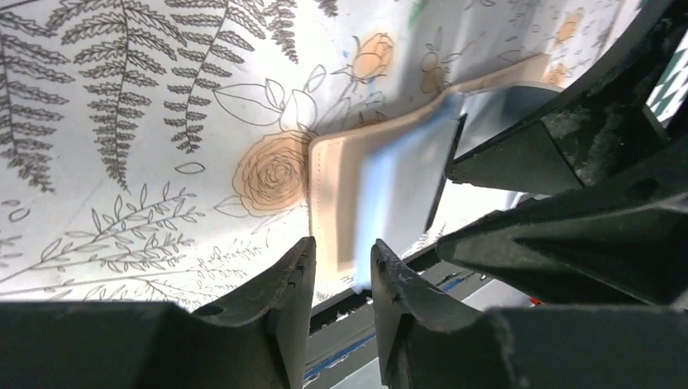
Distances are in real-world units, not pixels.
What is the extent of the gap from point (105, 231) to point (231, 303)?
0.067m

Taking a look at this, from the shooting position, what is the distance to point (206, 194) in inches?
5.09

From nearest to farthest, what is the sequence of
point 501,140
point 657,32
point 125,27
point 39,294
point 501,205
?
point 125,27, point 39,294, point 657,32, point 501,140, point 501,205

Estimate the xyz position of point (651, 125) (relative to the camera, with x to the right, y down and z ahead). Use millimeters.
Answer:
(133, -30, 151)

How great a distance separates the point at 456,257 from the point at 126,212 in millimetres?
128

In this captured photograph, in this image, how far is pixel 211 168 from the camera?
0.406 feet

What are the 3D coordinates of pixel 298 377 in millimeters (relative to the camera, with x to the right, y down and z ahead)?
(-13, 50, 96)

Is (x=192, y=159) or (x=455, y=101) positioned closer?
(x=192, y=159)

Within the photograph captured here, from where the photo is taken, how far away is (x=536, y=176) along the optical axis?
0.611 feet

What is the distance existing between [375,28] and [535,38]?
11.1 centimetres

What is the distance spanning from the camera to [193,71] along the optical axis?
10.2 centimetres

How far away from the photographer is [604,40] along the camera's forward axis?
0.762 ft

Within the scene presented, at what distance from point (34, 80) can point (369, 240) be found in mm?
163

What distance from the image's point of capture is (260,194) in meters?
0.144

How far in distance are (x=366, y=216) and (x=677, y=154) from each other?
126mm

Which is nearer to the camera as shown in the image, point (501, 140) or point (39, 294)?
point (39, 294)

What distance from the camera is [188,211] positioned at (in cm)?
12.9

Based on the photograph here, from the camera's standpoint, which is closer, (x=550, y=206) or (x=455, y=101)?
(x=550, y=206)

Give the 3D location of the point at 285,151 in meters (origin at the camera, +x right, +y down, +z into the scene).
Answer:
(-0.023, -0.017, 0.138)

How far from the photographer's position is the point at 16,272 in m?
0.107

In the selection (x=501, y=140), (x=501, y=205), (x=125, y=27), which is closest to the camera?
(x=125, y=27)

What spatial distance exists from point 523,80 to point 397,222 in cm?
11.0

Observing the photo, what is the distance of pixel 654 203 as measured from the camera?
10.1 cm
